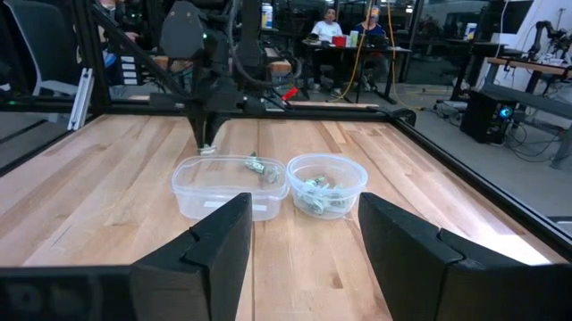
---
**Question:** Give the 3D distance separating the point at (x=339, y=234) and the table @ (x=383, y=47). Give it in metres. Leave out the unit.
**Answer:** 3.58

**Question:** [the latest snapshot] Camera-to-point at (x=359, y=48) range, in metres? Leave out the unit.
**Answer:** 3.43

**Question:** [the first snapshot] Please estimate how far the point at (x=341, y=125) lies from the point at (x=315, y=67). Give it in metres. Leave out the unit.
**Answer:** 3.17

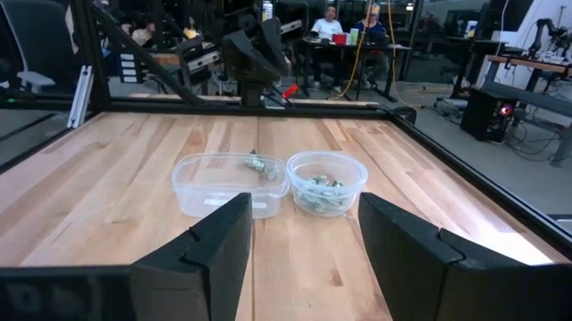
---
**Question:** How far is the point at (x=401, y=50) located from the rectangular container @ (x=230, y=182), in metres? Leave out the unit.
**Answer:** 3.68

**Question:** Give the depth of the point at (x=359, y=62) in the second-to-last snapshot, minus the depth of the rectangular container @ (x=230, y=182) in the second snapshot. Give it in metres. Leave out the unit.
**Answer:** 3.10

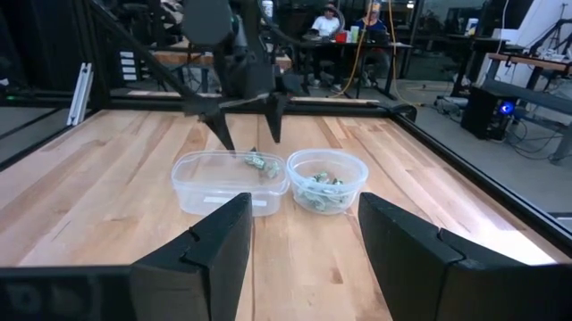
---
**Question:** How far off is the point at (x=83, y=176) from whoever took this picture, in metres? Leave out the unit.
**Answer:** 0.42

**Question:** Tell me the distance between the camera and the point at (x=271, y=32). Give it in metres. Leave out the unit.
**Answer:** 0.37

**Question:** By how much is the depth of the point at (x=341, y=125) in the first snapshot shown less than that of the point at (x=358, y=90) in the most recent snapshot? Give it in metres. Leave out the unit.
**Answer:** 2.80

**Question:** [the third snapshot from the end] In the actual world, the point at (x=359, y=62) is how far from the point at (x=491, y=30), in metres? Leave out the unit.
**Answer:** 1.43

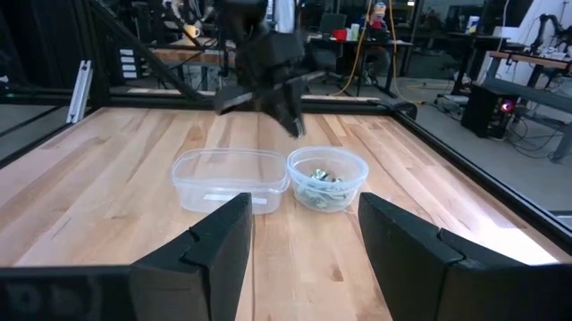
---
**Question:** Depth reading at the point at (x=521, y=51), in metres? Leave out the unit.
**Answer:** 2.89

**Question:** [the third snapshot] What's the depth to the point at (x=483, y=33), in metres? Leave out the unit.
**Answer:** 3.21

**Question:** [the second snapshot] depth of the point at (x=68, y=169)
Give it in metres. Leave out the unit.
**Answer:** 0.44

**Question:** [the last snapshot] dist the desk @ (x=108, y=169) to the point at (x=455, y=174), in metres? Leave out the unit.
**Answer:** 0.55

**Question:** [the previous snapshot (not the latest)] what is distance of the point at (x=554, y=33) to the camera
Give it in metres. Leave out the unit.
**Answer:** 2.72

